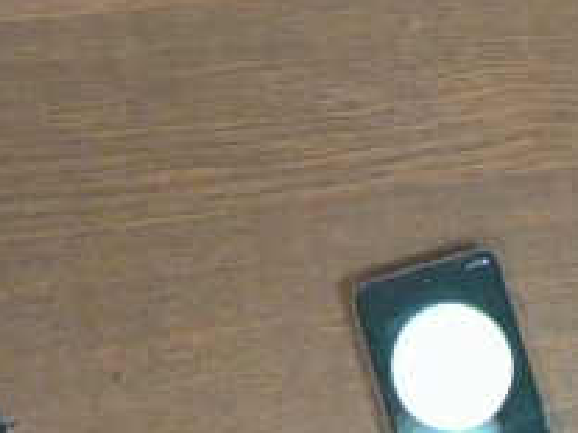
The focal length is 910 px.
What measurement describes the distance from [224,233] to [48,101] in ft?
0.333

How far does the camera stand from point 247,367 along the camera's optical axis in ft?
1.383

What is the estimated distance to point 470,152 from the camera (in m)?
0.444

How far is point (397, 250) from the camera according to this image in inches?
17.07

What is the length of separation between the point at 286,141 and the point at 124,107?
0.252ft

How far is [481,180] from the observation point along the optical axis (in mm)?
441

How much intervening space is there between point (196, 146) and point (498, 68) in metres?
0.156

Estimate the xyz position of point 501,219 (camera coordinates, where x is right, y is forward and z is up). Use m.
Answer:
(0.105, 0.438, -0.002)

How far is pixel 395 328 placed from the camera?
1.387 ft

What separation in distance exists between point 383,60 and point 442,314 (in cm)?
12.9

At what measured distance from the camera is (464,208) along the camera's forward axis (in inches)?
17.25

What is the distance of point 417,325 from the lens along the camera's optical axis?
0.423 meters

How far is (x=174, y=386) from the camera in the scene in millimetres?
419

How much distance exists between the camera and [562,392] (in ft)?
1.390

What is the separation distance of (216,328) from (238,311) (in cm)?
1.2

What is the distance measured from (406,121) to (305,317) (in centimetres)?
10.7

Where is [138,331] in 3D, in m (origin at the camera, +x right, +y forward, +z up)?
(-0.064, 0.423, -0.050)

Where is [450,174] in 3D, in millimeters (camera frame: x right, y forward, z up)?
(80, 441, 21)
